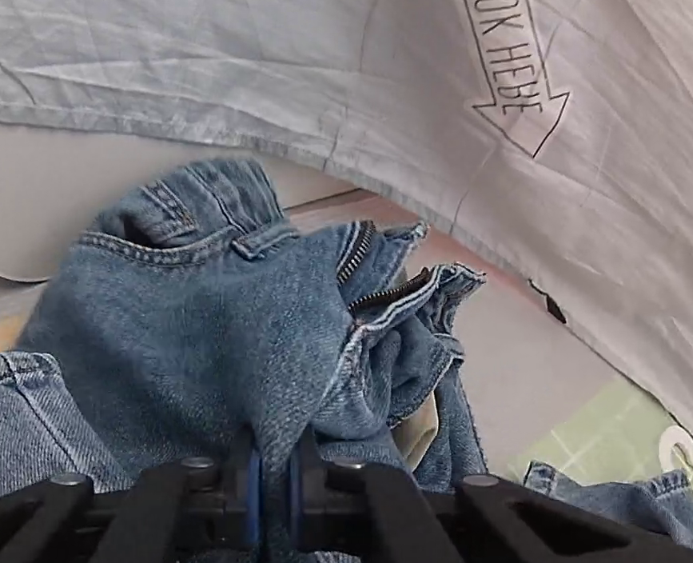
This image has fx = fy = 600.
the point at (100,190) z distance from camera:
308 mm.
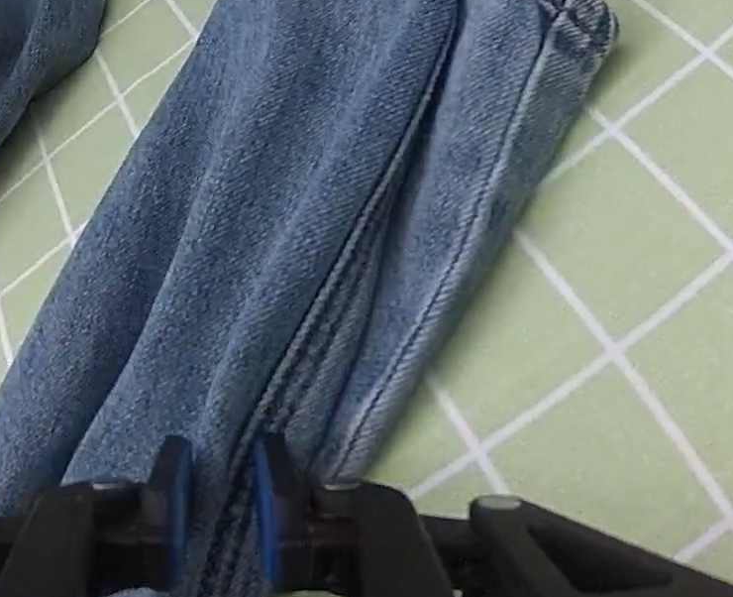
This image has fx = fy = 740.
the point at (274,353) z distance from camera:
153 mm.
